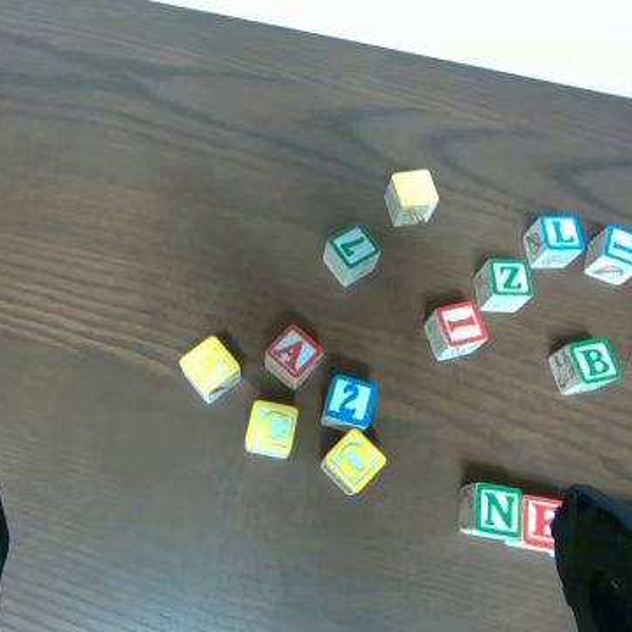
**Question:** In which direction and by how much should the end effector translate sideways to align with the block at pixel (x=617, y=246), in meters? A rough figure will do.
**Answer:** 0.26 m right, roughly.

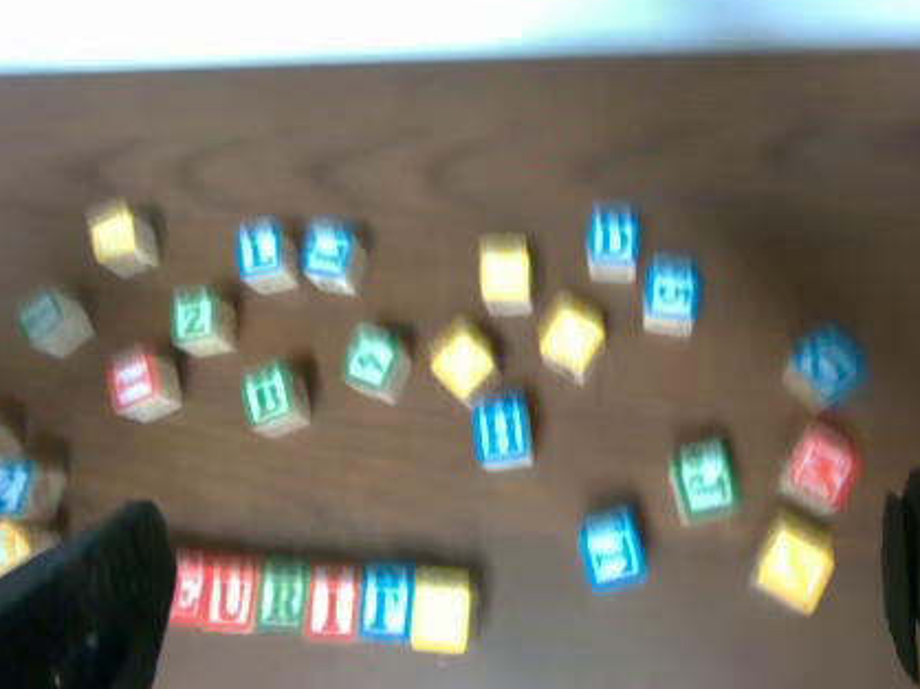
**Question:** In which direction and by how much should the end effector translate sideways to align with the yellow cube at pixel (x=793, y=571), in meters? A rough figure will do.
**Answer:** 0.14 m right, roughly.

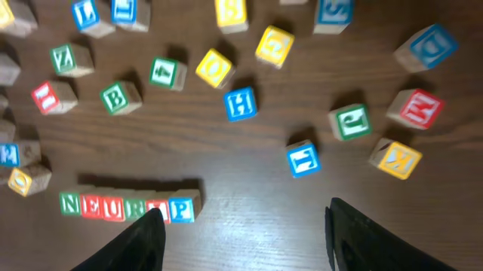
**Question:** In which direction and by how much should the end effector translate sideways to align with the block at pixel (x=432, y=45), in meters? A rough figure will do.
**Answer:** 0.18 m right, roughly.

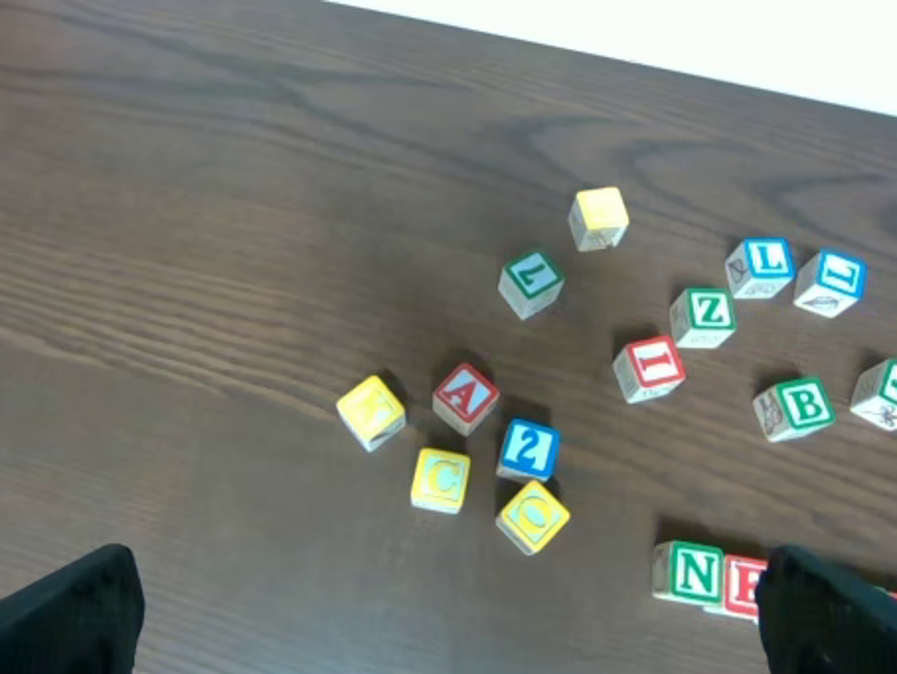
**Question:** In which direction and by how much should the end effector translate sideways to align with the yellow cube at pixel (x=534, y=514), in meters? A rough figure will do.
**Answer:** 0.05 m right, roughly.

